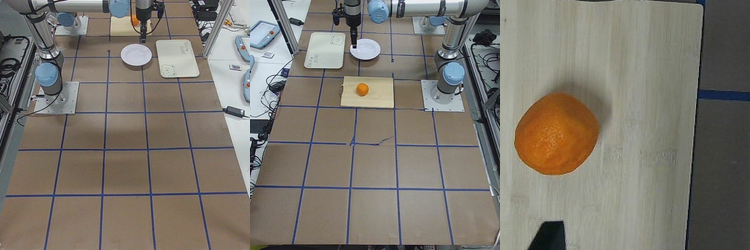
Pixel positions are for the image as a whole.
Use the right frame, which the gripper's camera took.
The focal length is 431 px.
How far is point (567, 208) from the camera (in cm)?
46.8
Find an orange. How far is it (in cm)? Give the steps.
Pixel: (557, 133)
Opposite edges: (529, 166), (584, 104)
Apparent size = √((584 − 529)² + (166 − 104)²) = 83 px
Physical size ≈ 7.6 cm
Depth = focal length × physical size ÷ apparent size = 431 × 7.6 ÷ 83 = 39.5 cm
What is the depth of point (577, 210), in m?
0.47
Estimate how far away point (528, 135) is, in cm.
39.0
